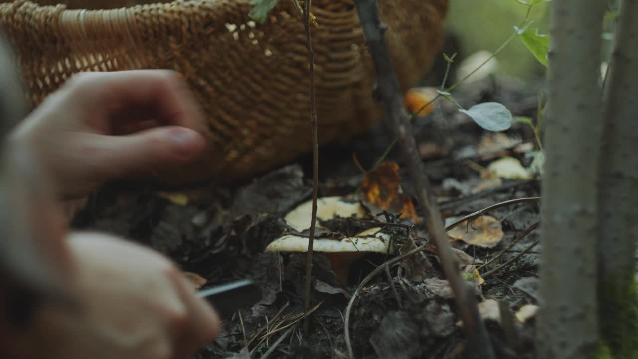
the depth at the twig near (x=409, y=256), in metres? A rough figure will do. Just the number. 0.41
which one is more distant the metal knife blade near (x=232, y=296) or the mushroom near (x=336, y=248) mushroom
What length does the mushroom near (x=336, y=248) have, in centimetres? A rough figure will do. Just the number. 9
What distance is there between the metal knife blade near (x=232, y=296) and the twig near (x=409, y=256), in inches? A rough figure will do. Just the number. 6
